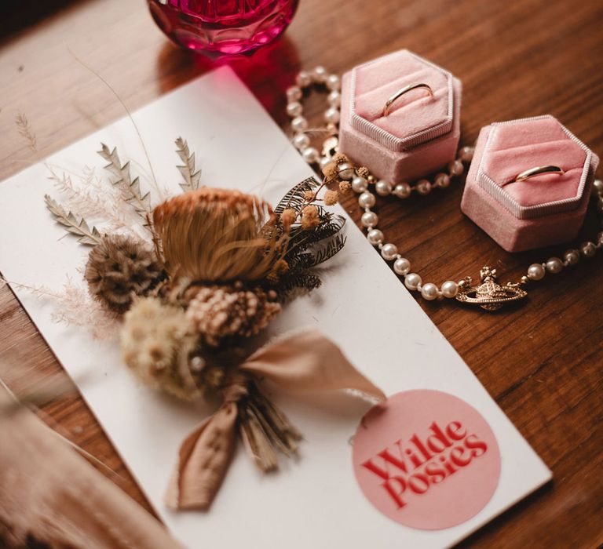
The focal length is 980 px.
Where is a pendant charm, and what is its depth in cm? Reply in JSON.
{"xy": [489, 291], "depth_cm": 39.7}
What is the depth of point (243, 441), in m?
0.367
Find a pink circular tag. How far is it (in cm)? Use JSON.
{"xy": [426, 459], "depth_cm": 36.6}
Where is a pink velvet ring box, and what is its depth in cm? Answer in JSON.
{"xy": [533, 195], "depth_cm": 38.3}
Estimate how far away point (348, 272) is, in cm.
39.6
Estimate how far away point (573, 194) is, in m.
0.385
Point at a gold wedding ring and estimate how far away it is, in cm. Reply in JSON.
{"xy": [538, 172], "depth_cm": 38.1}
